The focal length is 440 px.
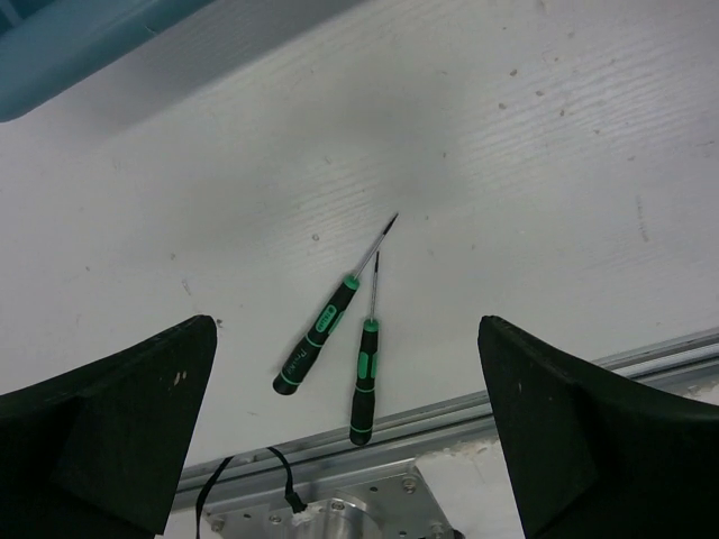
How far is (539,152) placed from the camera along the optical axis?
227mm

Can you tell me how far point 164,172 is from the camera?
250 mm

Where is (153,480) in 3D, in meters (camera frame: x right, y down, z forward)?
(-0.051, 0.050, 0.106)

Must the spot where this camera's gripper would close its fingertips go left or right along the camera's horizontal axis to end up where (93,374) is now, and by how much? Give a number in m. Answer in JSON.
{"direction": "left", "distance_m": 0.051}

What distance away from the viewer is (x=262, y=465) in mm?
360

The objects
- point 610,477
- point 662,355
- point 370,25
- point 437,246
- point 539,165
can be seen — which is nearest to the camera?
point 610,477

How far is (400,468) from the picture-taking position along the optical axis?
0.34 meters

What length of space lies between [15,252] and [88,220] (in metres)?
0.06

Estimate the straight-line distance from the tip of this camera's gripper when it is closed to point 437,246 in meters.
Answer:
0.12

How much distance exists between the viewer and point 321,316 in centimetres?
27.4

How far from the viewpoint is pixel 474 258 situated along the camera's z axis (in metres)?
0.26

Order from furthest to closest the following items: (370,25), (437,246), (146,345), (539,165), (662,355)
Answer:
1. (662,355)
2. (437,246)
3. (539,165)
4. (370,25)
5. (146,345)

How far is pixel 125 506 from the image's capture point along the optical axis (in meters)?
0.09

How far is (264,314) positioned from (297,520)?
18.1 cm

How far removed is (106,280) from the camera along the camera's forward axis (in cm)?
28.7

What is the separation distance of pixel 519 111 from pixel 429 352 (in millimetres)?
155

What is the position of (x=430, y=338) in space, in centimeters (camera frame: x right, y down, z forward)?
(4.5, 4.1, 28.6)

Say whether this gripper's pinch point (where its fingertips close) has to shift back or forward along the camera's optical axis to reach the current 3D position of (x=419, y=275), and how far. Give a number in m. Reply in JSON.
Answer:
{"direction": "forward", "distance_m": 0.117}

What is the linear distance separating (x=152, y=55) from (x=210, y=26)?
0.04m

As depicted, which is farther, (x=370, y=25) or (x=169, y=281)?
(x=169, y=281)

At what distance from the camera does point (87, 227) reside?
270 mm

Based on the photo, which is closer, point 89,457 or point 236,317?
point 89,457

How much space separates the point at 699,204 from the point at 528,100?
11.0 cm

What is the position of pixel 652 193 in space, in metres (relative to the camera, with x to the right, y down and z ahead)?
(0.154, -0.044, 0.231)

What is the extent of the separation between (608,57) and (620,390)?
188 millimetres

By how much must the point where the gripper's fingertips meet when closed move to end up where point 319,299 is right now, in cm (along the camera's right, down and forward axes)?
(-2.1, -0.1, 13.0)
